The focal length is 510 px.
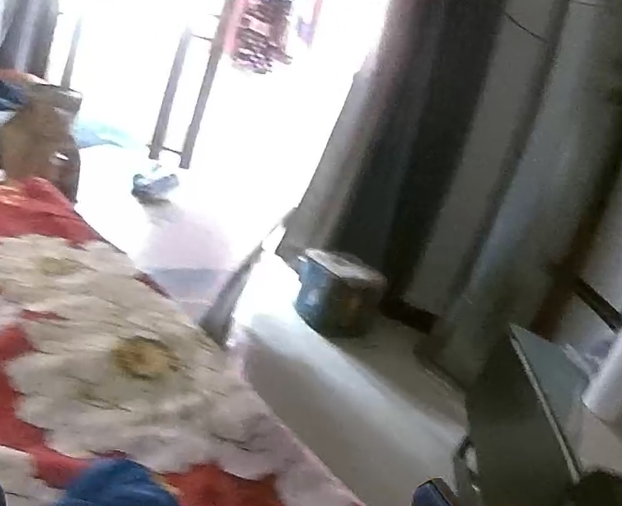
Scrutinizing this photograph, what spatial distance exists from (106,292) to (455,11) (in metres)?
1.940

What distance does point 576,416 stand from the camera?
91.2 centimetres

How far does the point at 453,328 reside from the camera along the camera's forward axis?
6.285ft

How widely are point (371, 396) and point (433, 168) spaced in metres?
0.966

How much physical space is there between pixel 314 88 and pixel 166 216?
6.193 ft

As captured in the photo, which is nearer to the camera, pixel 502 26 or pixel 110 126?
pixel 502 26

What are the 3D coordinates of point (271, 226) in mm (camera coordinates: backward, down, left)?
(-1429, -76, 110)

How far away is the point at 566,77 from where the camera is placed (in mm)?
1624

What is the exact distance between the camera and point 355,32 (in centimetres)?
262.4

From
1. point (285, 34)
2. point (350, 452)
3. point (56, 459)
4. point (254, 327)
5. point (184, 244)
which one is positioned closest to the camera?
point (56, 459)

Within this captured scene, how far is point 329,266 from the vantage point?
6.157ft

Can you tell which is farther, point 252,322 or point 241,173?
point 241,173

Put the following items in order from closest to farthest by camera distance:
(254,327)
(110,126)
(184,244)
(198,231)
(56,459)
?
(56,459), (184,244), (198,231), (254,327), (110,126)

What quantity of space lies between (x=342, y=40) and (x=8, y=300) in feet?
8.832

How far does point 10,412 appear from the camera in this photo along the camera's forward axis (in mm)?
230

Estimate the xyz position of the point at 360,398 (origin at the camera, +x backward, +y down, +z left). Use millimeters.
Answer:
(-1545, 448, -163)

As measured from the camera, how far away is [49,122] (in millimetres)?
889

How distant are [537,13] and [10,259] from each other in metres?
2.133

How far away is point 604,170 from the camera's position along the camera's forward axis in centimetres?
171.2

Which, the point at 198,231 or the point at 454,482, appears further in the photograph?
the point at 454,482

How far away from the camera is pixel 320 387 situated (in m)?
1.528

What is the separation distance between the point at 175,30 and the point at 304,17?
29.56 inches

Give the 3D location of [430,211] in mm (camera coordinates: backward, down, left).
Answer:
(-2087, -183, -502)
